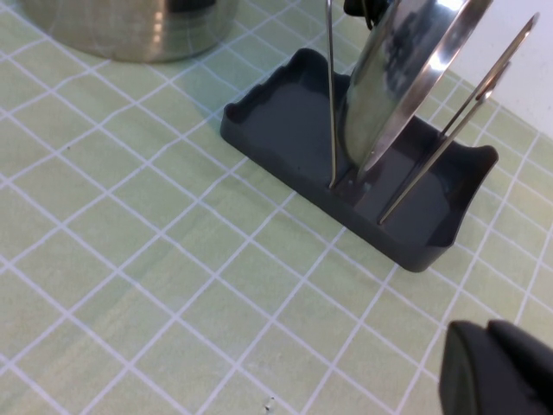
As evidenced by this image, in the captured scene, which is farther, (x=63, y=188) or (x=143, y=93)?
(x=143, y=93)

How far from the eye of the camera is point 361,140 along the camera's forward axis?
32.8 centimetres

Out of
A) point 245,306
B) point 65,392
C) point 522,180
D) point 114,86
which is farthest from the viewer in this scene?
point 522,180

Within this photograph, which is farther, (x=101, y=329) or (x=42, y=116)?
(x=42, y=116)

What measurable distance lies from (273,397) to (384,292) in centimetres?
11.9

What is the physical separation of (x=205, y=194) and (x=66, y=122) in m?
0.115

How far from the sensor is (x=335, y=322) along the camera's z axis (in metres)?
0.362

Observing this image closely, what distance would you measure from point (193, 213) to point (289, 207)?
76mm

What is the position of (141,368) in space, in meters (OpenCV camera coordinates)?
(-0.078, 0.087, 0.308)

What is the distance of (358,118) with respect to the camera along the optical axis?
1.052 feet

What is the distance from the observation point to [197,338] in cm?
32.7

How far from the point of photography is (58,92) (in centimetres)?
40.4

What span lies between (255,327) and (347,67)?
0.305m

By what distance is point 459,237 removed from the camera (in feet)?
1.446

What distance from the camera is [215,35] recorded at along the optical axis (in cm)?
48.0

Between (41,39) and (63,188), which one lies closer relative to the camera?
(63,188)

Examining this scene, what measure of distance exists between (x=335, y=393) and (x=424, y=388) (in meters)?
0.065

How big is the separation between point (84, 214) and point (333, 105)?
0.603 feet

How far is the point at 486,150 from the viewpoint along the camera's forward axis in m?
0.460

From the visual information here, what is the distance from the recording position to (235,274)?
360 mm

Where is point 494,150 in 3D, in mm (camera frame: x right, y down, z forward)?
(189, -59, 455)

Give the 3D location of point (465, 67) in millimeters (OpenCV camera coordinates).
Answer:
(205, -164, 569)

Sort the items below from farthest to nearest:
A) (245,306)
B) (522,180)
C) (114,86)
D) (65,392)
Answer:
(522,180) → (114,86) → (245,306) → (65,392)
